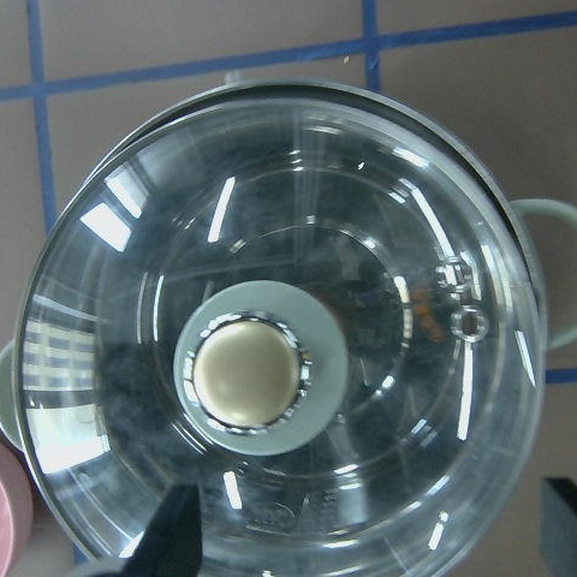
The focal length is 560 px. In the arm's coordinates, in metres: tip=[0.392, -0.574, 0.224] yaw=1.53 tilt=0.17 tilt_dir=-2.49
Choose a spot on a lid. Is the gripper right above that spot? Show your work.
Lid: at (281, 315)
Where the gripper would land: (378, 386)
Offset right in the image ≈ -0.030 m
Offset up in the image ≈ 0.051 m
Image right, in the arm's axes = (cos(yaw), sin(yaw)) = (cos(1.53), sin(1.53)) = (0.041, 0.999)
Image up, in the arm's axes = (-sin(yaw), cos(yaw)) = (-0.999, 0.041)
Move = offset right × image right + offset up × image up = -0.030 × (0.041, 0.999) + 0.051 × (-0.999, 0.041) = (-0.052, -0.028) m
Target = tip + move = (0.392, -0.574) + (-0.052, -0.028) = (0.340, -0.602) m
Distance to move = √((-0.052)² + (-0.028)²) = 0.059 m
Lined up (within 0.02 m)? 0.059 ≥ 0.02, so no
